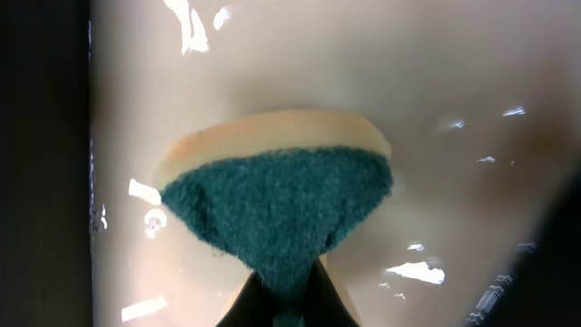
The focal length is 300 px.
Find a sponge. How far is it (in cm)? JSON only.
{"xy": [273, 181], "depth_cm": 8.6}
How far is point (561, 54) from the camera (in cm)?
8.7
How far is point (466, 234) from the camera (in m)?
0.113
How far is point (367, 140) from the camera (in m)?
0.097
